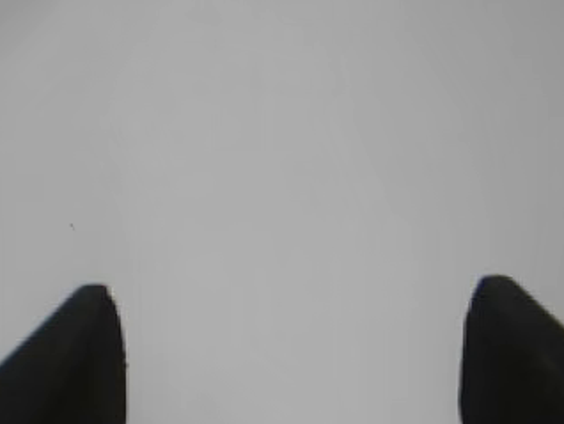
distance camera the spot at (x=217, y=382)
Answer: 14 inches
The spot at (x=412, y=327) or the spot at (x=359, y=117): which one is nearer the camera?
Answer: the spot at (x=412, y=327)
Find the distance between the spot at (x=249, y=213) and the camera.
Answer: 15 inches
